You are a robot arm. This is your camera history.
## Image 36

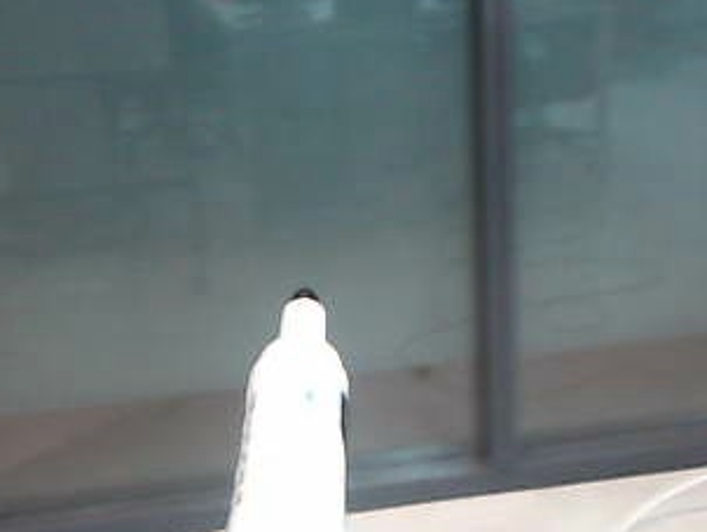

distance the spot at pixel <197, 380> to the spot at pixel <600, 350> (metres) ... 0.8
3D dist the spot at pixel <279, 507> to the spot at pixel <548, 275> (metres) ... 1.8
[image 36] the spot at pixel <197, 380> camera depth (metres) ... 1.9
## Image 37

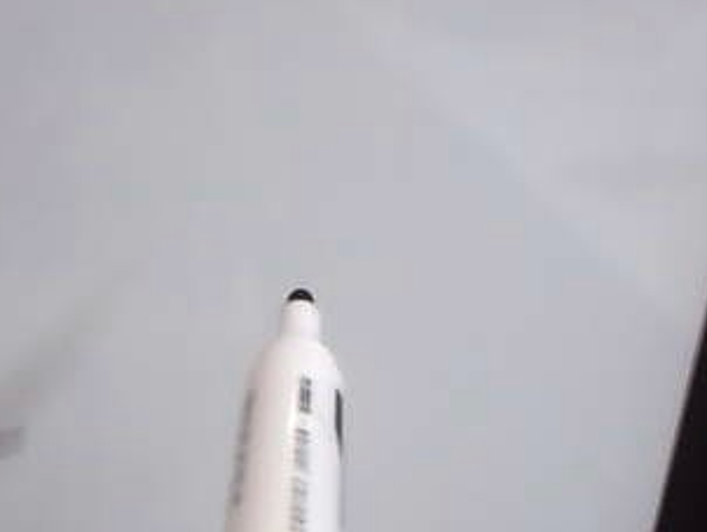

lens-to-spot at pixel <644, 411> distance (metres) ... 0.3
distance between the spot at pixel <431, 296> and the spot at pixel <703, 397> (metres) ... 0.1
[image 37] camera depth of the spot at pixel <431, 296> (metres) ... 0.3
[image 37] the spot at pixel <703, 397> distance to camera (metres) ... 0.3
